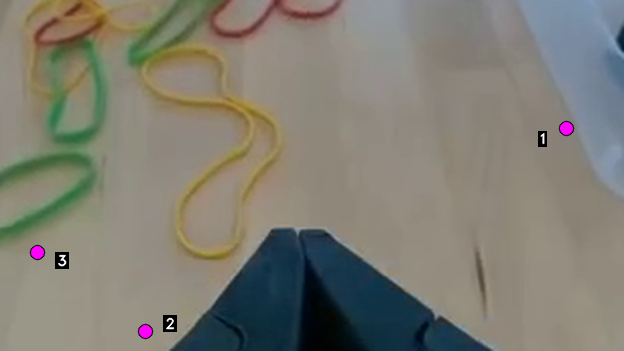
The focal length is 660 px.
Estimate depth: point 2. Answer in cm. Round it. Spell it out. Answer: twenty-five centimetres
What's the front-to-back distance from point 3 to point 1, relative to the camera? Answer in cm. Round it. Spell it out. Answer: seven centimetres
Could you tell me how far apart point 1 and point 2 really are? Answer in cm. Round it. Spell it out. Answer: twenty-two centimetres
